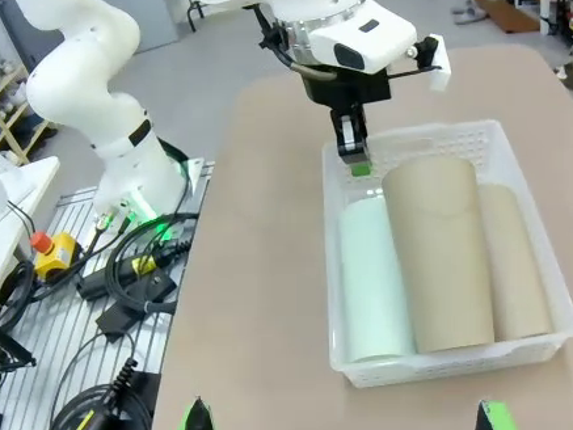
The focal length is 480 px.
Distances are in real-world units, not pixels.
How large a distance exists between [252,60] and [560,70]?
1.842 meters

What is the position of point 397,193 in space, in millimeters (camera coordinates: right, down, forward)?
(92, -19, 389)

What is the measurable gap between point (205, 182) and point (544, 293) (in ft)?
2.291

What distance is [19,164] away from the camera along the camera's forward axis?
2747mm

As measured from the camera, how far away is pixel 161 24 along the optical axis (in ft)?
11.587

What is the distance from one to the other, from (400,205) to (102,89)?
0.554 m

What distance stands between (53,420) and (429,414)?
0.592 metres

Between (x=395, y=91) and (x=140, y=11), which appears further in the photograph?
(x=140, y=11)

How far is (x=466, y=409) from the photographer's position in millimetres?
379

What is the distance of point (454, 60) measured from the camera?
2.649 feet

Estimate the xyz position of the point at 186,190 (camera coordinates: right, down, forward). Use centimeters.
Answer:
(-19.7, -5.0, 93.0)

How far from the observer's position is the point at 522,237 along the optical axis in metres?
0.403

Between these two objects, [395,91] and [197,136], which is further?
[197,136]

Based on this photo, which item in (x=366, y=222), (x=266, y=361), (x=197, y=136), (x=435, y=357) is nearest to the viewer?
(x=435, y=357)

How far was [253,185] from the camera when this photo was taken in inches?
26.98

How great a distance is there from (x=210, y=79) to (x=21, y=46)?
103.89 inches

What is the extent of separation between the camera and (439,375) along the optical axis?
40.5 centimetres

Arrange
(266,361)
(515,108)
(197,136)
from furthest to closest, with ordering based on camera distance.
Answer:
(197,136) > (515,108) > (266,361)

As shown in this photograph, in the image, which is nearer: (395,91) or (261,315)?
(261,315)

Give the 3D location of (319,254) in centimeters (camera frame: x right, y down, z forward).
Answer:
(3.8, 4.7, 55.8)

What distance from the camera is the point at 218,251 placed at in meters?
0.608

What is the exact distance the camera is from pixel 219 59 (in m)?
3.135

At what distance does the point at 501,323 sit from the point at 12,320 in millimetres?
843
